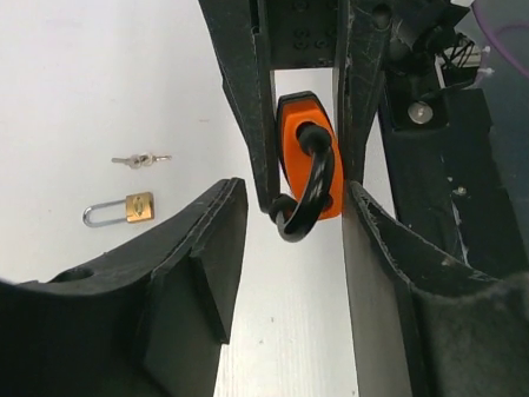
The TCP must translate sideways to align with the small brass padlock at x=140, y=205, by 17.8 cm to the left.
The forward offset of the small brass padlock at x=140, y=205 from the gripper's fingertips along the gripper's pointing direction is 17.3 cm.
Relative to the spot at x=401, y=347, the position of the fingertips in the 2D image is higher.
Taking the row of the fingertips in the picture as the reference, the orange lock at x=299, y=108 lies above it.
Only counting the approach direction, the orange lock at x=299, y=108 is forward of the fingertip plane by 3.7 cm.
